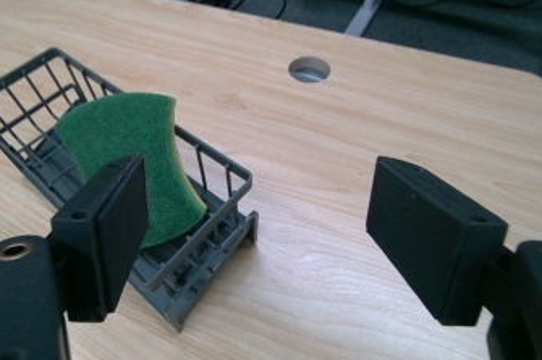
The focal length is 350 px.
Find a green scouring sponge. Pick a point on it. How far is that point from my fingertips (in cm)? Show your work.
Where the fingertips would meet: pixel (256, 186), depth ≈ 11.2 cm
Green scouring sponge: pixel (122, 125), depth ≈ 22.0 cm
Forward = object depth − fingertip depth = 22.0 − 11.2 = 10.8 cm
Right of the fingertips ≈ -7.6 cm
Down from the fingertips ≈ -3.2 cm
Straight-line distance = √(forward² + right² + down²) = √(10.8² + (-7.6)² + (-3.2)²) = 13.6 cm
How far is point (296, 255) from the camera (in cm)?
29.0
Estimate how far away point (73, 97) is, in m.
0.42
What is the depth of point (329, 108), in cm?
38.4
